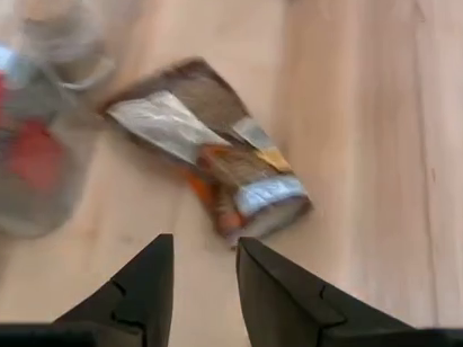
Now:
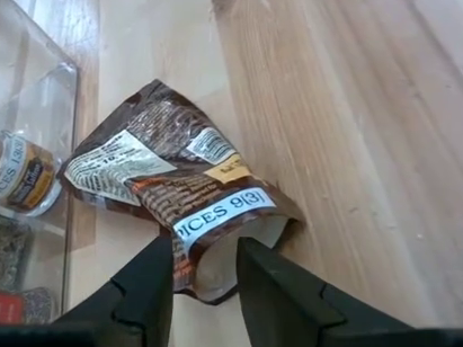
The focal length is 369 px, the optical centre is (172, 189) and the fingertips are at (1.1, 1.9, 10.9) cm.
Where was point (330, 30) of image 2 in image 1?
[361, 59]
